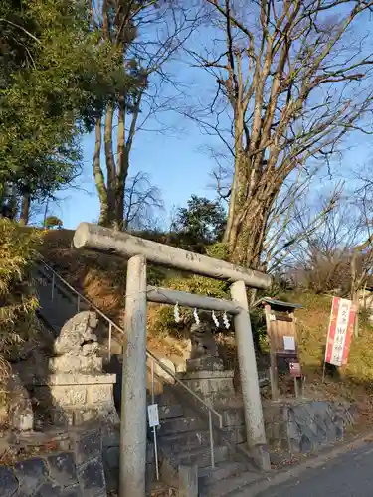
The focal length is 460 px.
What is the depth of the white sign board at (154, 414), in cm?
639.8
